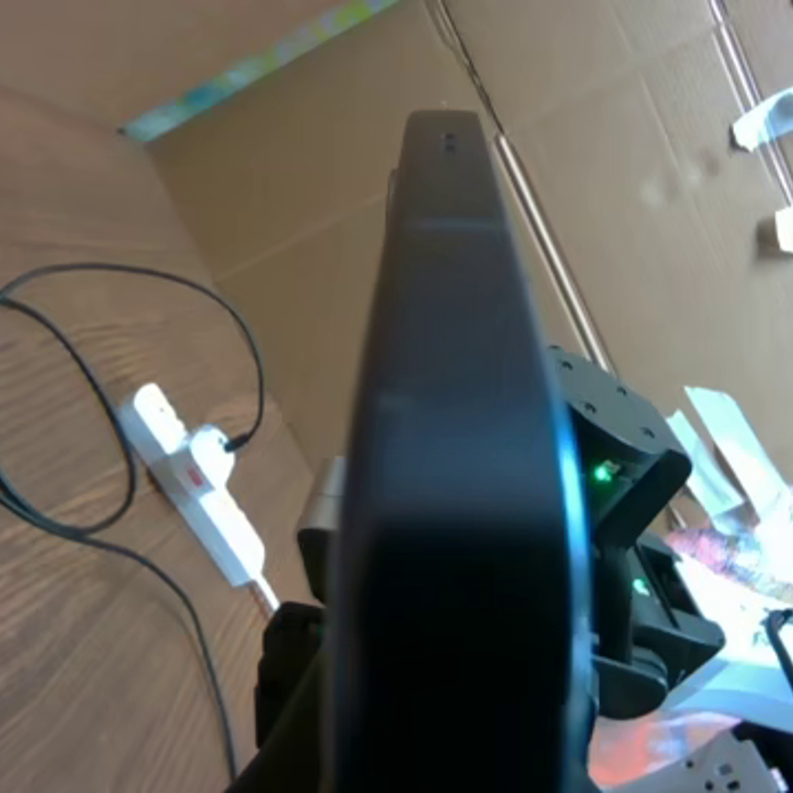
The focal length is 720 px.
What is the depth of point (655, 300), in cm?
95.8
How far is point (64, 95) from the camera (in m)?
0.781
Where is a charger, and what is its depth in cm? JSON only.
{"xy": [190, 459], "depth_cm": 62.4}
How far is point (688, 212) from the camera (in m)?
0.933
